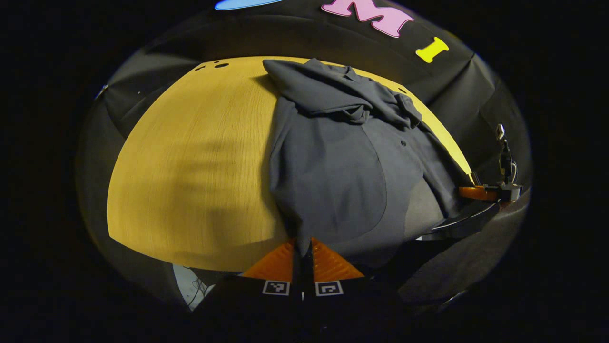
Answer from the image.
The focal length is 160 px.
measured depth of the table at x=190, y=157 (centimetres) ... 18
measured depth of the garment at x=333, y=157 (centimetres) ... 22
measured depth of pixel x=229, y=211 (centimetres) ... 16
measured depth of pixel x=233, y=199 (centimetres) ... 17
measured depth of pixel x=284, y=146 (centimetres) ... 21
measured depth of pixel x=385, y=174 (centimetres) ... 22
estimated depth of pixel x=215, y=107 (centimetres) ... 24
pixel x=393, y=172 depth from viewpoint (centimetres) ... 23
